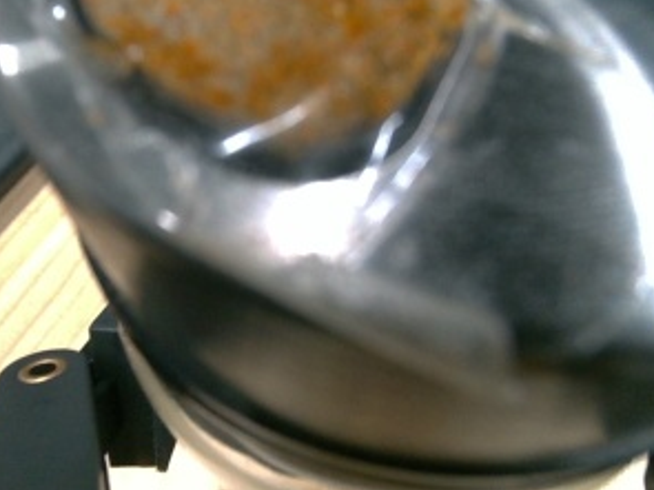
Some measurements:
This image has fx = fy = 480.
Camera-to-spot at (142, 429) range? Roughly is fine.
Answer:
3 inches
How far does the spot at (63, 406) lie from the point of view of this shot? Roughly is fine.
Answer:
2 inches
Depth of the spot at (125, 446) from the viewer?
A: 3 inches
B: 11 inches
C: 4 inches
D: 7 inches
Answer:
A
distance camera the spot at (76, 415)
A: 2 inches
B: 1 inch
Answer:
A
